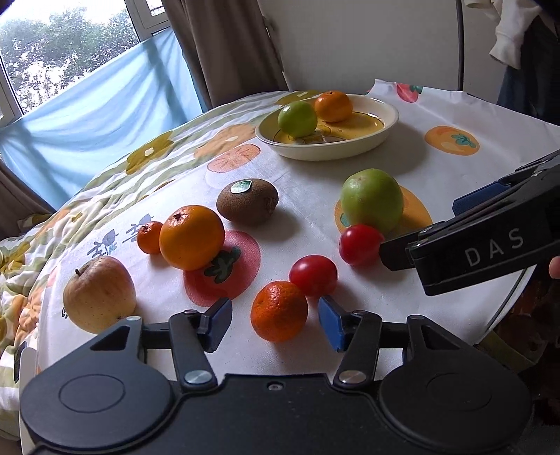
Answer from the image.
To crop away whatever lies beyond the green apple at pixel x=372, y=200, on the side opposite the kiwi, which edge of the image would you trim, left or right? Right
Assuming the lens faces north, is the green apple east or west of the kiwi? East
